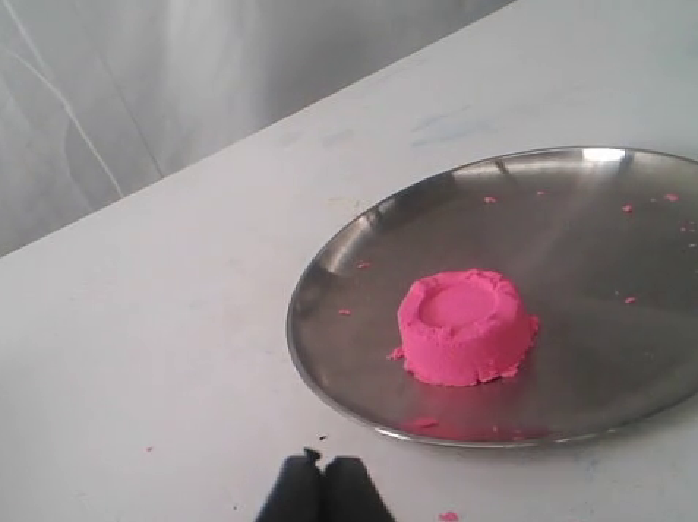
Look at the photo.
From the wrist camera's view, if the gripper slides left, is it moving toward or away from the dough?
away from

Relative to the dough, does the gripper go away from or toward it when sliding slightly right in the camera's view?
toward

